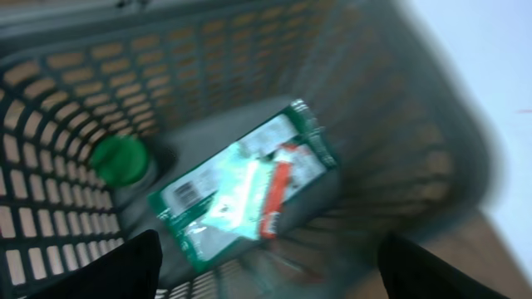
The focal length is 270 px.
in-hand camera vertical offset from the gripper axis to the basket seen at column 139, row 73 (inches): 0.6 up
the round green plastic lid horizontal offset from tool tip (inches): 7.6 left
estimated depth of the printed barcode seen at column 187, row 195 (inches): 16.5
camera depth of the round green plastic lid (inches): 13.8
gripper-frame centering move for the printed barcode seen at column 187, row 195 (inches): 4.9 left, then 6.9 down
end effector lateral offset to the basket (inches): 5.7 left
